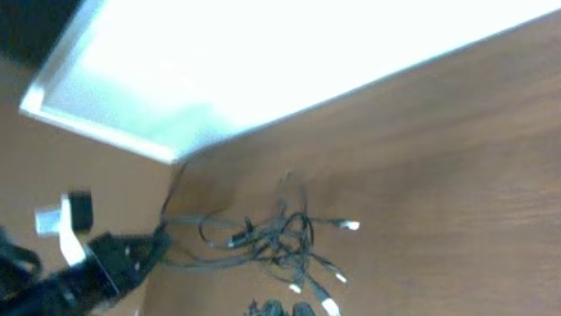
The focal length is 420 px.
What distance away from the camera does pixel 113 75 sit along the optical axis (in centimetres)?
80.7

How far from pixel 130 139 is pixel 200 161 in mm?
225

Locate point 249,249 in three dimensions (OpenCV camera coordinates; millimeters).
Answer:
(-57, 171, 772)

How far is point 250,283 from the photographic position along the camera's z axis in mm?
743

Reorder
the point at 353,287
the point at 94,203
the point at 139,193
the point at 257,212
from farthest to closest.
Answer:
the point at 139,193 > the point at 94,203 > the point at 257,212 > the point at 353,287

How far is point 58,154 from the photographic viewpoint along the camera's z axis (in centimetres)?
101.0

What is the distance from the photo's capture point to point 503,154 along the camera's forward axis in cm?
46.7

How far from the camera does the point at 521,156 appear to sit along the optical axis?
0.450 meters

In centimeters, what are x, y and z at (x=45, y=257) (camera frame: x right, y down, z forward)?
(-53.0, 22.5, 94.1)

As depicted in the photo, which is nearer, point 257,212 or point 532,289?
point 532,289

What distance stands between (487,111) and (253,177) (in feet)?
1.545

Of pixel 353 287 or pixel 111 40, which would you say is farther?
pixel 111 40

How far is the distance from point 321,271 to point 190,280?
392 millimetres

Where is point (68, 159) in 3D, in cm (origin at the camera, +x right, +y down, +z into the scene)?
(-51.5, 0.5, 102.2)

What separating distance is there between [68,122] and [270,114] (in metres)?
0.529

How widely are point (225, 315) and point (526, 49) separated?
2.109 feet

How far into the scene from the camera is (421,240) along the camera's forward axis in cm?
51.0

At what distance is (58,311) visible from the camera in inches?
15.96

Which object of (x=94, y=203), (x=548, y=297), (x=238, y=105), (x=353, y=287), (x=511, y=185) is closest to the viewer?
(x=548, y=297)

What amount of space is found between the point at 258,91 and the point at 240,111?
0.102m

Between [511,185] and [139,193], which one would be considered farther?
[139,193]

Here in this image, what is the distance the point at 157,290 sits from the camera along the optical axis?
1.012 metres

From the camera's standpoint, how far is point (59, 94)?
0.925 meters
